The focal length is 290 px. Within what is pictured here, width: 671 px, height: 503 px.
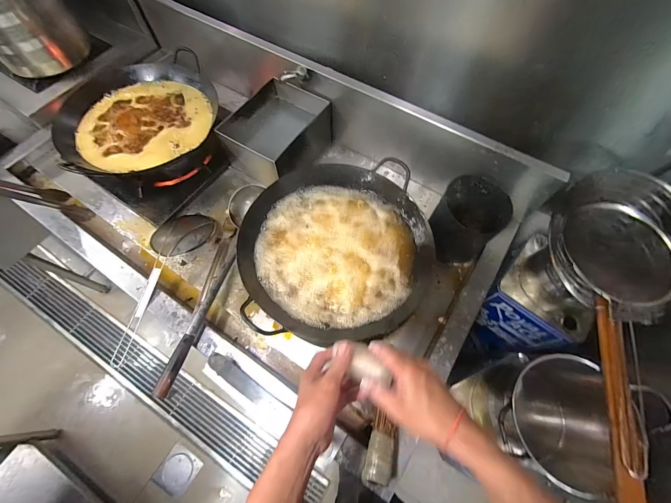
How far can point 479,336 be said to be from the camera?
1137mm

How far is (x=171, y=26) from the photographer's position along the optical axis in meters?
1.084

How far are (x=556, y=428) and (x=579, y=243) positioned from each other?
1.435ft

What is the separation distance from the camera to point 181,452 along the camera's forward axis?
4.279 ft

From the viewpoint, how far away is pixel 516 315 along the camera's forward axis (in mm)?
857

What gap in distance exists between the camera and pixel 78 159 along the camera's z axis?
81.2 centimetres

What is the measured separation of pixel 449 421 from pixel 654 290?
25.73 inches

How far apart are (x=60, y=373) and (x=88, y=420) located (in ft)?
0.850

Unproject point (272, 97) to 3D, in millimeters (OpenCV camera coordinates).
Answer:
(-199, -490, 936)

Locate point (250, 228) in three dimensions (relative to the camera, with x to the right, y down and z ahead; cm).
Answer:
(-19.7, -5.4, 68.2)

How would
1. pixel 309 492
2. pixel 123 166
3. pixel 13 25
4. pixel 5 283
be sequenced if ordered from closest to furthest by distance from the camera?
pixel 123 166 → pixel 13 25 → pixel 309 492 → pixel 5 283

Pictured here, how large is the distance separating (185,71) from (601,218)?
1.259 meters

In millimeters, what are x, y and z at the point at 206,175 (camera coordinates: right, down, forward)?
(-399, -235, 910)

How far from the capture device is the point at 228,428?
135.4 cm

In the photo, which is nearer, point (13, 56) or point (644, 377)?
point (644, 377)

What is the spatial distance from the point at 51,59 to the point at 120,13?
29.8 centimetres

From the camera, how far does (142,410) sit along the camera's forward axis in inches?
54.83

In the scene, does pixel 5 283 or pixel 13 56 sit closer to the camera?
pixel 13 56

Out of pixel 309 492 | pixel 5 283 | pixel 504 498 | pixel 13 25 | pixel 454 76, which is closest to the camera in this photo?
pixel 504 498

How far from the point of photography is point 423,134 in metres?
0.841

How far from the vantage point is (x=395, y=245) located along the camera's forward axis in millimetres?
709

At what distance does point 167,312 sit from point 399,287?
0.550m

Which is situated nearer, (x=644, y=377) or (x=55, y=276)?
(x=644, y=377)
